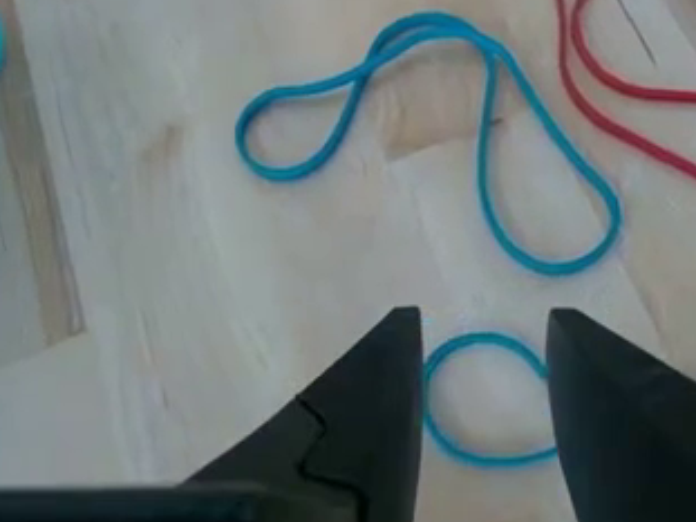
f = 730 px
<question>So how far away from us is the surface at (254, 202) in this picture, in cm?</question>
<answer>19.4</answer>
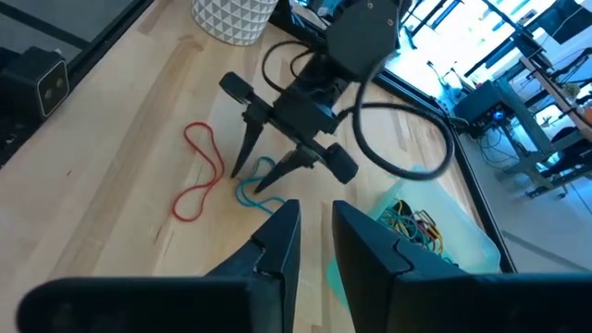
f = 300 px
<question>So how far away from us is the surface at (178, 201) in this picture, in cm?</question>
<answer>31.0</answer>
